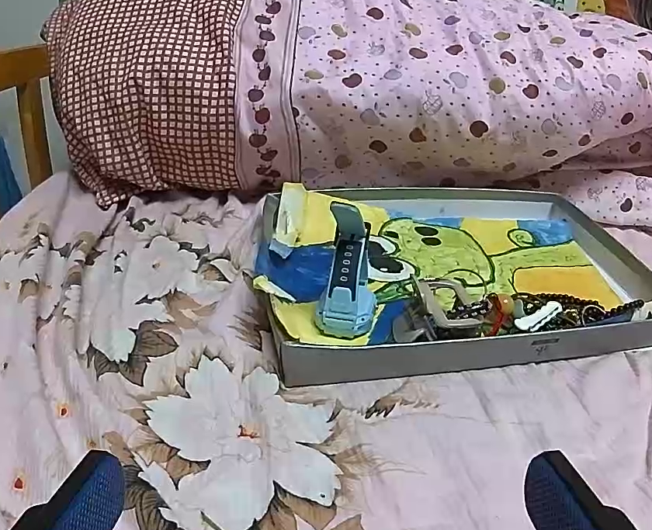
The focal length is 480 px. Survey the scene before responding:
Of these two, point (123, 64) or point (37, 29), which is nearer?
point (123, 64)

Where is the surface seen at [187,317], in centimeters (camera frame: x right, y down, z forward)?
(-10.5, 3.9, 35.0)

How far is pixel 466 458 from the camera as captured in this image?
0.799 ft

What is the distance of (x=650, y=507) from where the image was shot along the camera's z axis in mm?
203

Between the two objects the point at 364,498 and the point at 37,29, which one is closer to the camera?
the point at 364,498

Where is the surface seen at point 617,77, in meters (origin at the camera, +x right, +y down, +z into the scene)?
(0.330, -0.224, 0.442)

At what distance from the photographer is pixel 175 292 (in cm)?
38.3

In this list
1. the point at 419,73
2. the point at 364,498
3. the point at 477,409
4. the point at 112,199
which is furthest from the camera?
the point at 112,199

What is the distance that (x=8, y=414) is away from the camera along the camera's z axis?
0.236 meters

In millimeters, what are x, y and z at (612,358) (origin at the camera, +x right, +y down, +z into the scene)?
(228, 68, 324)

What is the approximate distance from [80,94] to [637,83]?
64.9 cm

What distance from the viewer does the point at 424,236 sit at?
1.611ft

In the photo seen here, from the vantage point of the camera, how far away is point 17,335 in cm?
28.7

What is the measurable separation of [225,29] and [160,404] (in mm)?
400

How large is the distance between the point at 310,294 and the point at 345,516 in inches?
8.16

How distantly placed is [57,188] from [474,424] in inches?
20.36

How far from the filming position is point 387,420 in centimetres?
27.1

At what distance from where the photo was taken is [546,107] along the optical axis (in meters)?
0.458

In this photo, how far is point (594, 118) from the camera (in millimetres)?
461

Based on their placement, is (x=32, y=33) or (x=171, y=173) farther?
(x=32, y=33)

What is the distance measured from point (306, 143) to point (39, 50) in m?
0.456

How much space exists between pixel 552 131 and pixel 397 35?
202mm

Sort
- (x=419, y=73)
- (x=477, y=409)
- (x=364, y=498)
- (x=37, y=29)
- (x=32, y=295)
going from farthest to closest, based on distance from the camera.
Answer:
(x=37, y=29), (x=419, y=73), (x=32, y=295), (x=477, y=409), (x=364, y=498)
